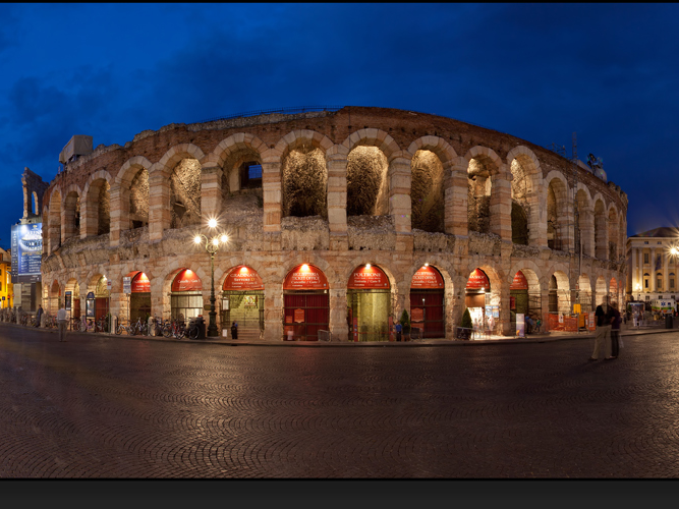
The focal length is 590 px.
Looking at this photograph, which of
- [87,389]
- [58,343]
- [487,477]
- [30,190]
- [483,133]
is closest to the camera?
[487,477]

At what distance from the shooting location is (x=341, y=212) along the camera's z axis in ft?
85.6

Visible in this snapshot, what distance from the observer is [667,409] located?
8939 millimetres

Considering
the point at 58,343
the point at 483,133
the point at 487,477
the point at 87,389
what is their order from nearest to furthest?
1. the point at 487,477
2. the point at 87,389
3. the point at 58,343
4. the point at 483,133

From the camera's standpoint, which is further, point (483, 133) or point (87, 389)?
point (483, 133)

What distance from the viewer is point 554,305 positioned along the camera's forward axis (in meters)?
33.6

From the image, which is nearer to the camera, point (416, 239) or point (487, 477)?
point (487, 477)

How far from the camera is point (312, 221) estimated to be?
26323mm

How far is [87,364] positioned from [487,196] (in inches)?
907

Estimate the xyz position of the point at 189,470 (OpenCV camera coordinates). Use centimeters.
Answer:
(-163, 236, 651)

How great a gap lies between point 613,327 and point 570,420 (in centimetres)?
890

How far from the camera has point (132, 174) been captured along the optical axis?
31443 mm

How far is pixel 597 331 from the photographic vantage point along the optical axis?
15.7 meters

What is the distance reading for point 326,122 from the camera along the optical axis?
26.8 metres

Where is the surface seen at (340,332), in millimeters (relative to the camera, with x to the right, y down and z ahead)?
(58, 3338, 25420)

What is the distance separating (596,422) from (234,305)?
2139 centimetres

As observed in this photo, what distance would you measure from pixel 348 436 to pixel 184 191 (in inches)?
1053

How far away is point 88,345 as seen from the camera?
22.7m

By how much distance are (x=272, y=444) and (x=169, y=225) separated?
2411 centimetres

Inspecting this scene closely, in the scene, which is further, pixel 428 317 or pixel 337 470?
pixel 428 317

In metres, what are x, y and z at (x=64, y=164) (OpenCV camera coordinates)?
(-17.88, -5.88, 39.21)

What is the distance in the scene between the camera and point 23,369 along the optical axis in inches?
581

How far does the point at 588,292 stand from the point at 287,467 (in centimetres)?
3181
